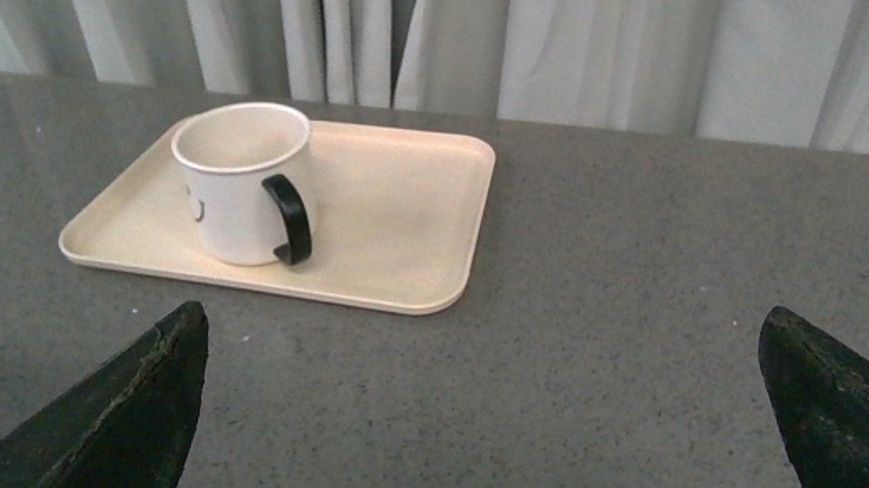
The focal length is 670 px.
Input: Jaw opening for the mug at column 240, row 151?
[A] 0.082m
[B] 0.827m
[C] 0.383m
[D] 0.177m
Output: A
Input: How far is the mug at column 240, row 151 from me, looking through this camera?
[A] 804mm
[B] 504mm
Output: B
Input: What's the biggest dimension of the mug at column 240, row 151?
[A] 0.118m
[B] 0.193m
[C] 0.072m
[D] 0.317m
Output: A
